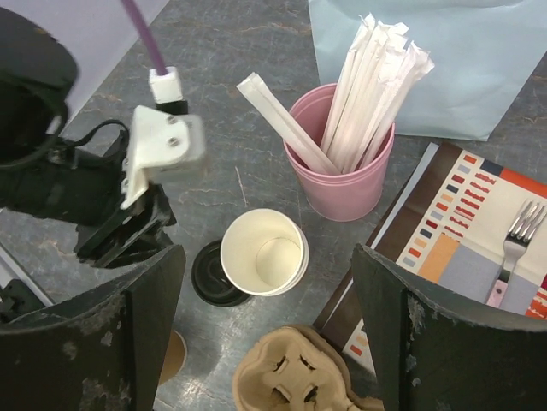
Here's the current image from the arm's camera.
### how much further back is point (x=194, y=252) compared to point (x=382, y=12)
Use a full sentence.
Subtracting the depth of point (x=382, y=12) from that of point (x=194, y=252) gives 19 cm.

### Tell me the distance from the camera to point (x=198, y=56). Use a full sentence.
The scene depth at point (x=198, y=56) is 60 cm.

### need distance point (x=546, y=111) to point (x=198, y=56)
Use a full sentence.
The distance from point (x=546, y=111) to point (x=198, y=56) is 54 cm.

### Point (x=171, y=52) closer than point (x=531, y=337)? Return a boolean.
False

### For point (x=85, y=247) and point (x=546, y=111), whose distance to the camera is larger? Use a full sentence.
Between point (x=546, y=111) and point (x=85, y=247), the one that lies farther from the camera is point (x=546, y=111).

### Estimate the real-world distance between point (x=531, y=337) and point (x=85, y=247). Use a full sentence.
The direct distance between point (x=531, y=337) and point (x=85, y=247) works out to 29 cm.

